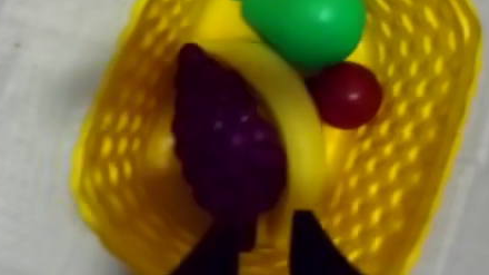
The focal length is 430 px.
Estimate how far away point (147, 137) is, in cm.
24.4
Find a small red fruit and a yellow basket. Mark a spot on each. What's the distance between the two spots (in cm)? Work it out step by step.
Small red fruit: at (345, 88), depth: about 26.9 cm
Yellow basket: at (389, 157), depth: about 26.5 cm
Offset in the image plane: about 5.1 cm
Depth offset = 26.9 - 26.5 = 0.4 cm
Distance = sqrt(offset in the image plane^2 + depth offset^2) = sqrt(5.1^2 + 0.4^2) = 5.1 cm
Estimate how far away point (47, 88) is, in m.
0.262
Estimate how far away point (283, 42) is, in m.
0.259
